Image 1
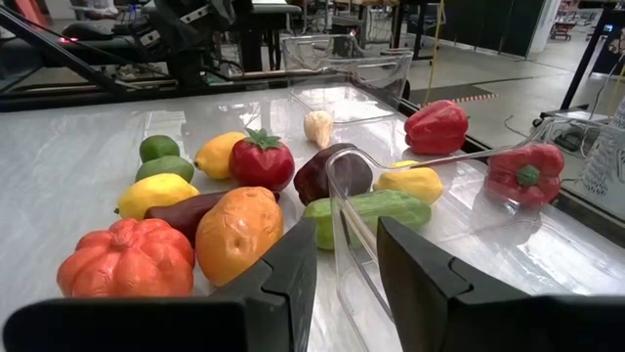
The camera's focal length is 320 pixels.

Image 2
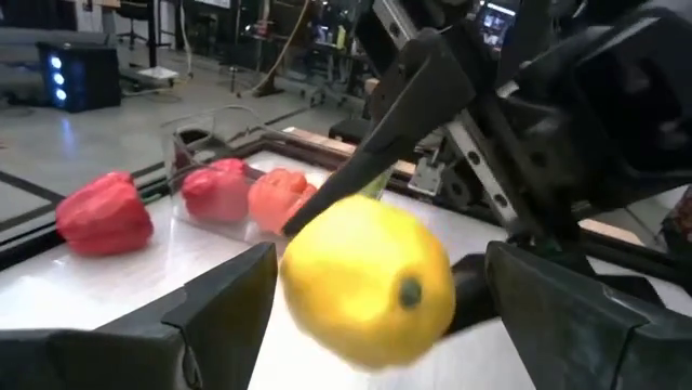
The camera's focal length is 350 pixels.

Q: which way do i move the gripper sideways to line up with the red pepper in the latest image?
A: Left.
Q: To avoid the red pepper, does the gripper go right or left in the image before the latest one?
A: Left.
